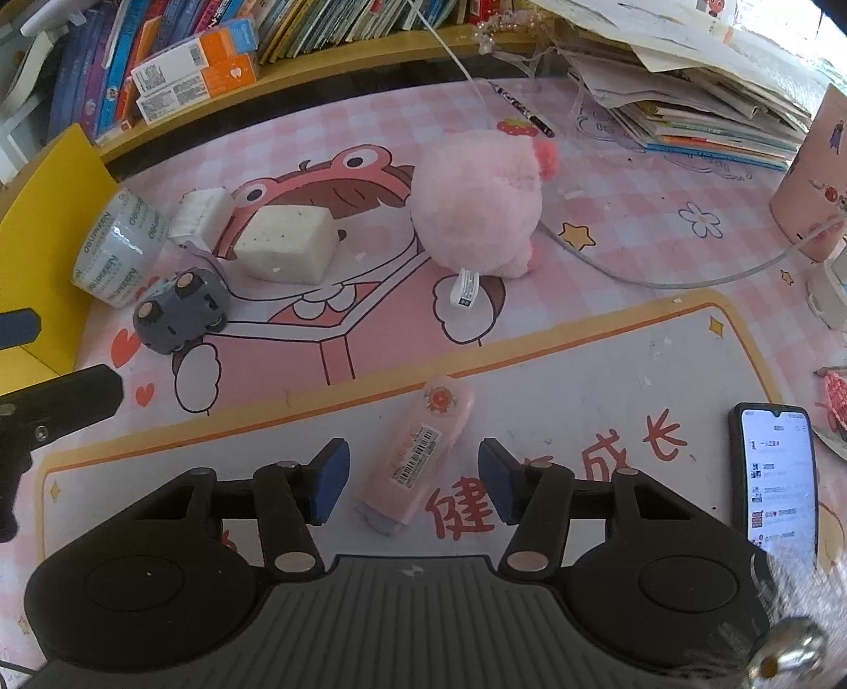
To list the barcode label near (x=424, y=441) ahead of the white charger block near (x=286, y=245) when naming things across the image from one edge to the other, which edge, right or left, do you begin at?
Right.
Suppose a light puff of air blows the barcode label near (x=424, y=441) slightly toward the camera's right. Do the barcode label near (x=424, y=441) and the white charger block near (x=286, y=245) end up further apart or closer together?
Further apart.
